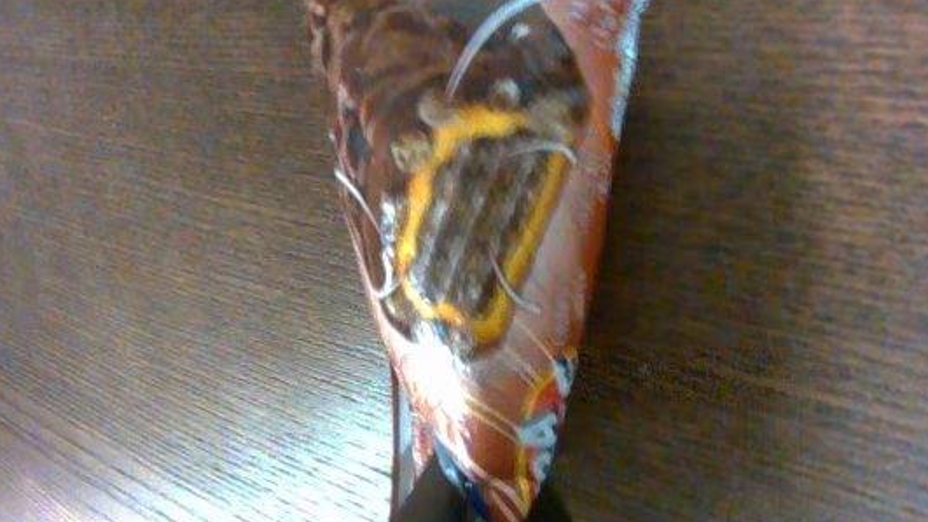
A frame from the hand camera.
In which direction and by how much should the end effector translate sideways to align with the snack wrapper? Left: 0.1 cm
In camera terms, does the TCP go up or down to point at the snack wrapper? Up
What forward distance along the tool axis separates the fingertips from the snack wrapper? 0.6 cm
